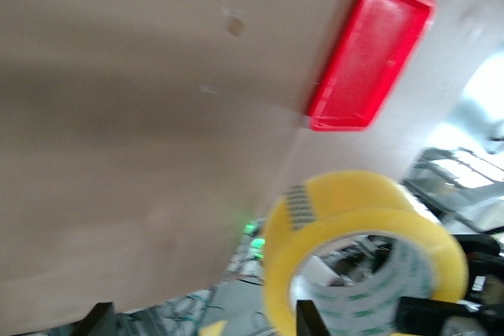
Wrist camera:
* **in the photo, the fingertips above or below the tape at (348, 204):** Below.
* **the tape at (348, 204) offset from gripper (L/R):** Right: 9 centimeters.
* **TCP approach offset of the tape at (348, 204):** 6 centimeters.
